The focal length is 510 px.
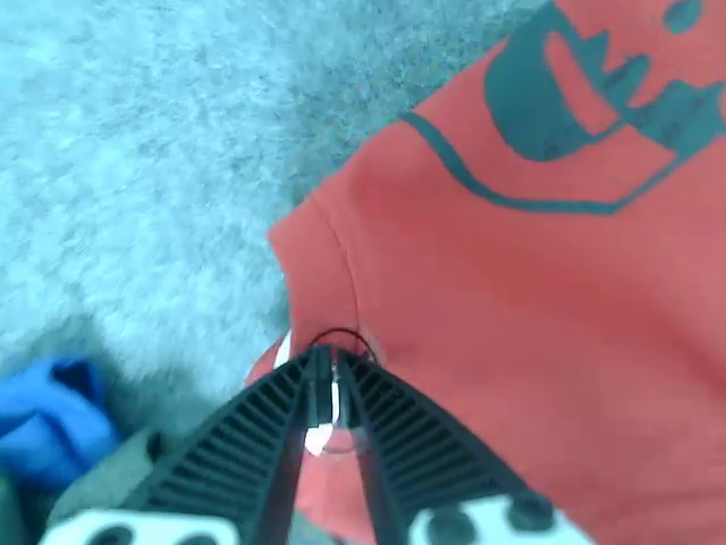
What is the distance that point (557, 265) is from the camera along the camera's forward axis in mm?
145

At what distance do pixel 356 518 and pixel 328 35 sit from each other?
0.15 meters

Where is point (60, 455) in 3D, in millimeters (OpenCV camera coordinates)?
(-99, 60, 169)

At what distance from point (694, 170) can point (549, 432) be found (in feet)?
0.27

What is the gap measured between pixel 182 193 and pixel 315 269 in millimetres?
56

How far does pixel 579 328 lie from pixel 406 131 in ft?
0.24

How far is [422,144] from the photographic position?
0.474ft

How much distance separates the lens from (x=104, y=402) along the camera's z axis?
18.3 cm

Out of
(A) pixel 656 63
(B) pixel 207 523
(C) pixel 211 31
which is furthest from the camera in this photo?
(C) pixel 211 31

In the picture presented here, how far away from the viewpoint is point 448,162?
0.14m

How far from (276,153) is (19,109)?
86mm

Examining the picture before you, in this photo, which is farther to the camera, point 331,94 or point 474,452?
point 331,94

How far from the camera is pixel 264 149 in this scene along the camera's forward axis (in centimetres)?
16.5

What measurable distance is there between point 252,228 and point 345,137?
4.2cm

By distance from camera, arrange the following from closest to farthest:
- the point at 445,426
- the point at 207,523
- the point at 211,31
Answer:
the point at 207,523
the point at 445,426
the point at 211,31

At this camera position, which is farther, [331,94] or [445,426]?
[331,94]

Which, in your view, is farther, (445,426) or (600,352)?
(600,352)

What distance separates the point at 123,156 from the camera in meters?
0.17

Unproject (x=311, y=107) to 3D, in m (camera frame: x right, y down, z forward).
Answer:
(-0.016, -0.053, 0.162)

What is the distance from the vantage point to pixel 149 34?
0.16 metres

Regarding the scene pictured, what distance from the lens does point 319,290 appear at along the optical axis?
5.85 inches

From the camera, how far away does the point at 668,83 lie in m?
0.14

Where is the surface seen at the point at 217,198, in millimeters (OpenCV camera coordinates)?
(-47, -25, 168)
